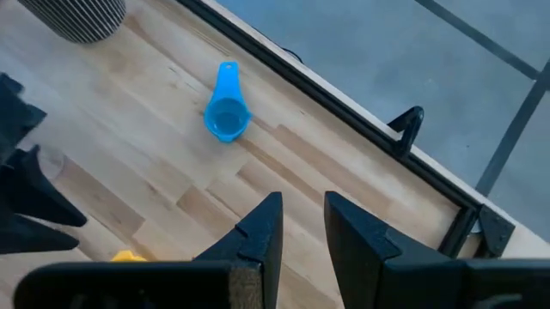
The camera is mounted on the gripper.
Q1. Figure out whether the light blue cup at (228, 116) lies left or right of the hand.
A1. Left.

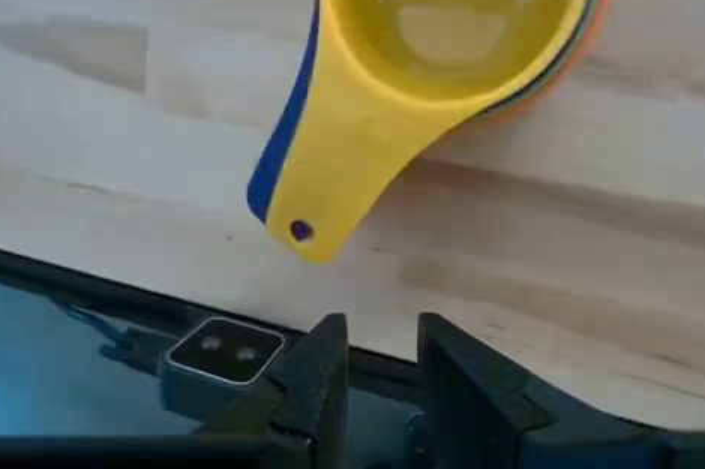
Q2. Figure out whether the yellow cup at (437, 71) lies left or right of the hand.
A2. Right.

